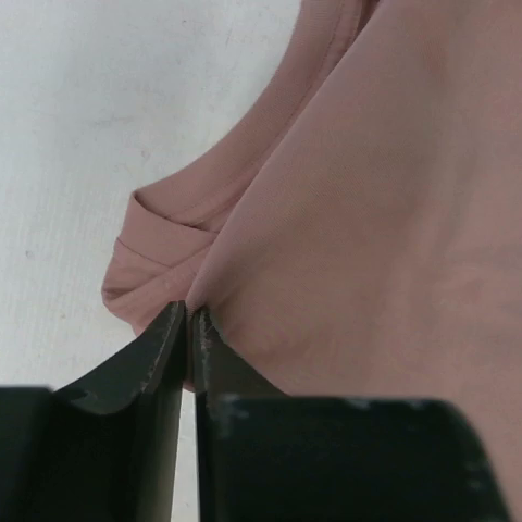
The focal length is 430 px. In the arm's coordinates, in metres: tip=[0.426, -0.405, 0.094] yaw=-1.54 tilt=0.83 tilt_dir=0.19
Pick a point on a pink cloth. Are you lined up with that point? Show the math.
Pink cloth: pixel (361, 234)
Spot straight below the gripper: (218, 290)
Offset right in the image ~ 0.066 m
Offset up in the image ~ 0.028 m
Image right, in the arm's axes = (cos(yaw), sin(yaw)) = (cos(-1.54), sin(-1.54)) = (0.031, -1.000)
Image up, in the arm's axes = (-sin(yaw), cos(yaw)) = (1.000, 0.031)
Move = offset right * image right + offset up * image up = 0.066 * (0.031, -1.000) + 0.028 * (1.000, 0.031) = (0.030, -0.065) m
Target = tip + move = (0.426, -0.405) + (0.030, -0.065) = (0.456, -0.470) m
Length of the move = sqrt(0.030**2 + (-0.065)**2) = 0.072 m
Lined up (within 0.02 m)? 0.072 >= 0.02, so no
